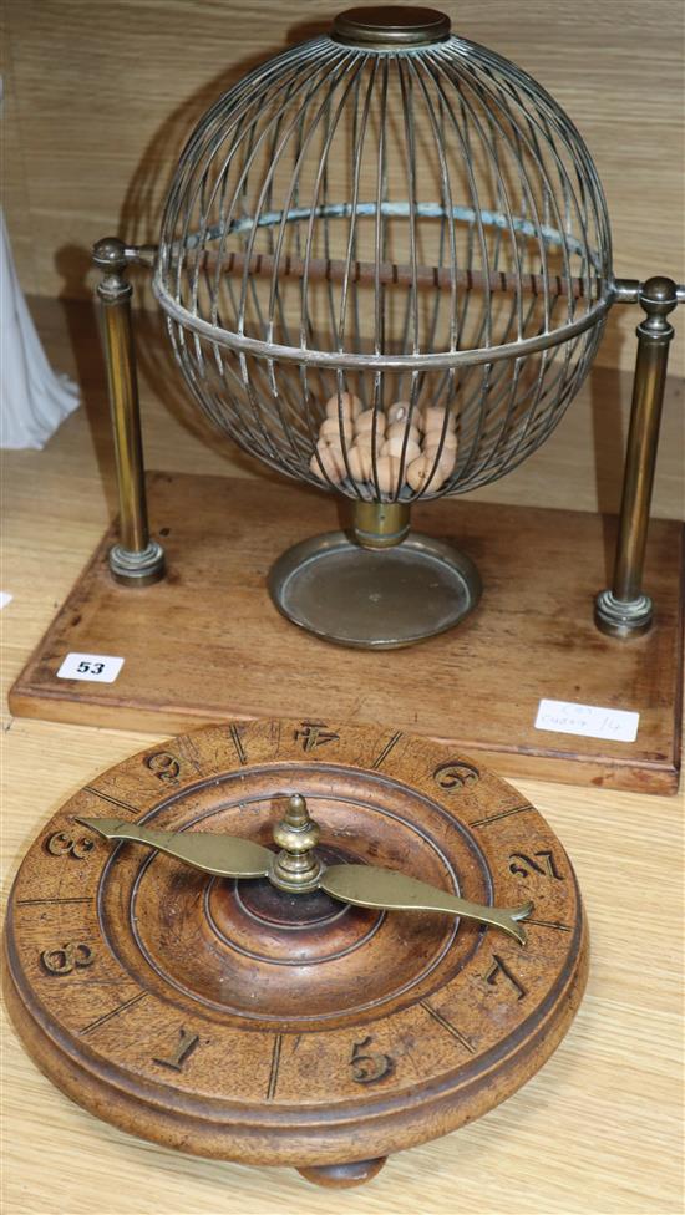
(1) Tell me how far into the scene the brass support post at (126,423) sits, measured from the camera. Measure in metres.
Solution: roughly 1.32 m
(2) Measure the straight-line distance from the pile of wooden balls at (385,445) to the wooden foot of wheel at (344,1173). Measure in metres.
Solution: roughly 0.42 m
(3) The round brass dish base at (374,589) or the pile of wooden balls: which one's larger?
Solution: the round brass dish base
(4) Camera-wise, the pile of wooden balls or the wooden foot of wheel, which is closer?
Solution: the wooden foot of wheel
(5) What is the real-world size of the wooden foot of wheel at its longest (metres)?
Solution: roughly 0.03 m
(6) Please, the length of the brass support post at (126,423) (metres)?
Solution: roughly 0.20 m
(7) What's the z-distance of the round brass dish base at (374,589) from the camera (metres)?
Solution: roughly 1.34 m
